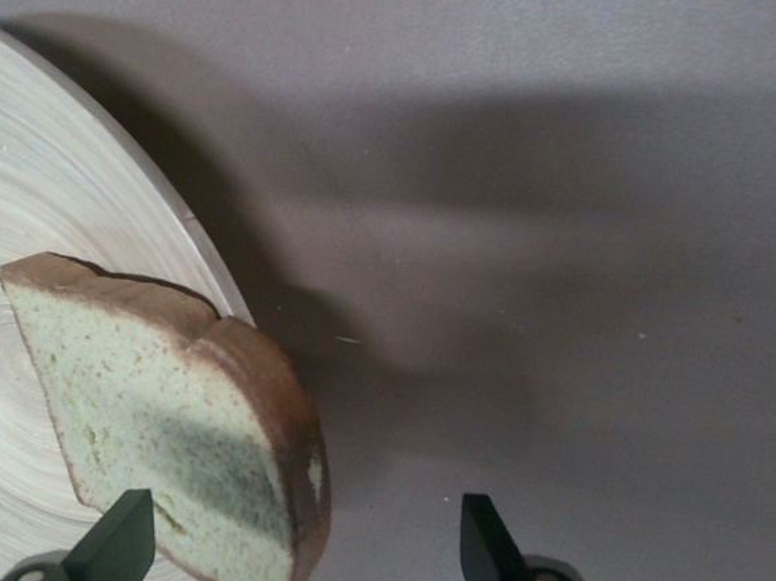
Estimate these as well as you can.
<question>Would the gripper have to move left or right to meet the round light-wood plate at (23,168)? Answer in JSON.</question>
<answer>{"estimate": "left"}</answer>
<question>side-to-side offset of the bread from fingertips
I need it in inches. Answer in JSON. Count right as positive.</question>
<answer>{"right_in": -1.7}</answer>
<question>The round light-wood plate — how far ahead of the fingertips along the approach axis? I need it in inches. Answer in JSON.</question>
<answer>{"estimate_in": 1.6}</answer>
<question>Estimate how far from the lens the bread is. I need it in inches. Answer in JSON.</question>
<answer>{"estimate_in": 6.3}</answer>
